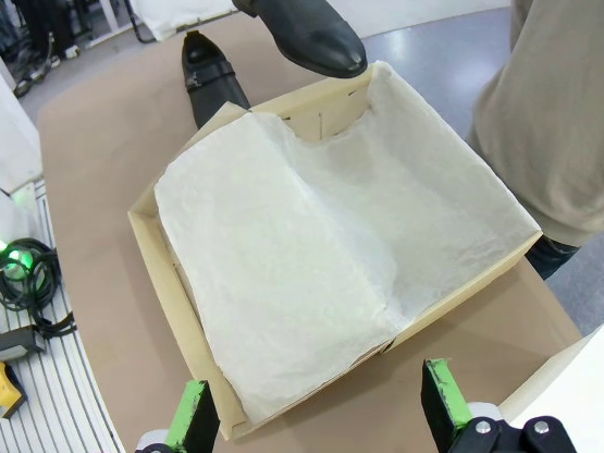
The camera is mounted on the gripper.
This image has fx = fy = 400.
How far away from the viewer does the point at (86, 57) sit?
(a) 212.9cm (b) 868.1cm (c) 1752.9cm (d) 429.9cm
(a) 212.9cm
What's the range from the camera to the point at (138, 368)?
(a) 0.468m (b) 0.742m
(a) 0.468m
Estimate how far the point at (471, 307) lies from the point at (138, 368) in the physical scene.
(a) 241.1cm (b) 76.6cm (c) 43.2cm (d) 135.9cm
(c) 43.2cm
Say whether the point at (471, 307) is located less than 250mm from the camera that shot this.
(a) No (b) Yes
(a) No
